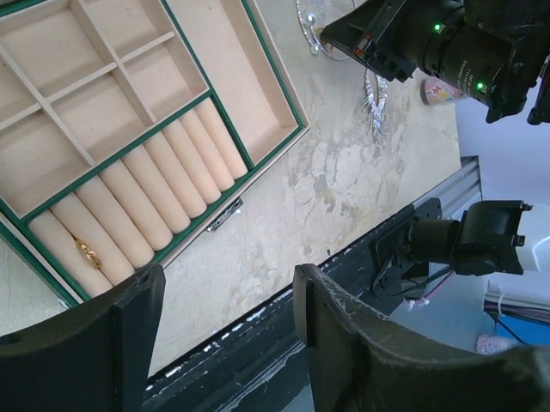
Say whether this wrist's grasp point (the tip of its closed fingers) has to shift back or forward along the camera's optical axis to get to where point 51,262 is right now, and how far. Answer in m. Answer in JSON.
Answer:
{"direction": "forward", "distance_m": 0.039}

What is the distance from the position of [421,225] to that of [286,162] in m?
0.26

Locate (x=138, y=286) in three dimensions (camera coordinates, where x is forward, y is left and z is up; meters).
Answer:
(0.111, 0.042, -0.025)

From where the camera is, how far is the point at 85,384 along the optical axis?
0.240 ft

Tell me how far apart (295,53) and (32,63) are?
26.8cm

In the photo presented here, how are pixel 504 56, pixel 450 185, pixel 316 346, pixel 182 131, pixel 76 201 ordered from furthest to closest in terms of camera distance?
pixel 450 185 → pixel 504 56 → pixel 182 131 → pixel 76 201 → pixel 316 346

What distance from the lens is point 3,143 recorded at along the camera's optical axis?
0.606 ft

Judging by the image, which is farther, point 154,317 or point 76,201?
point 76,201

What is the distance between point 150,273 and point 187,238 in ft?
0.38

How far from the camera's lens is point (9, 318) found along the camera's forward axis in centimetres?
22.0

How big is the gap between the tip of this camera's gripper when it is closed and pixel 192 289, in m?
0.18

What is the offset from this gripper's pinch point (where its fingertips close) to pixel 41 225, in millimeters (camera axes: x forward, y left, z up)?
(37, 105, 16)

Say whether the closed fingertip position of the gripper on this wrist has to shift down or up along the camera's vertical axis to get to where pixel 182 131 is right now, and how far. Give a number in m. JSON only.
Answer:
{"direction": "up", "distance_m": 0.076}

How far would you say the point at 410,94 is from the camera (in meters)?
0.57

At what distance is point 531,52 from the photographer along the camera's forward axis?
26.6cm

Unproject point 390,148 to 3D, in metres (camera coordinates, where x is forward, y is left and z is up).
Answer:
(0.532, -0.162, 0.082)

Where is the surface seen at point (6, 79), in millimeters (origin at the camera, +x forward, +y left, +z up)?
(181, 139, 66)

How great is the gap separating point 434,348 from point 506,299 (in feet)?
2.76

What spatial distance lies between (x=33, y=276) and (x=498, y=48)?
358 millimetres

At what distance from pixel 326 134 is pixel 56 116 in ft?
1.00

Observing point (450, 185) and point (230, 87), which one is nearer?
point (230, 87)

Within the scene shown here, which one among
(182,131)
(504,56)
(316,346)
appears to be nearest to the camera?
(316,346)

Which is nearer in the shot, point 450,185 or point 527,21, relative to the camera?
point 527,21

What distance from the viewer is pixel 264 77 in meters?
0.30

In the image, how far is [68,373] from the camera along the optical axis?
2.60 inches

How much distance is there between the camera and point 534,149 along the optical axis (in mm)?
674

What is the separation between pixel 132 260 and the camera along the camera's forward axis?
0.724ft
